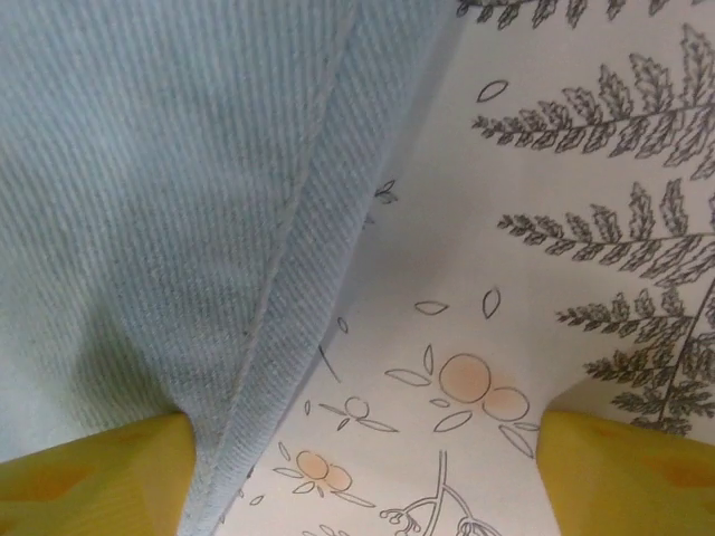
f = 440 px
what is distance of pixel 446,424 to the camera Maybe 10.1 centimetres.
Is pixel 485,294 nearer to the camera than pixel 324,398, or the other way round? Pixel 485,294 is the nearer one.
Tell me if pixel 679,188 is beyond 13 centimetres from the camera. nope
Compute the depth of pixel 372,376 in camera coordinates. I'd estimate 10.4 centimetres.
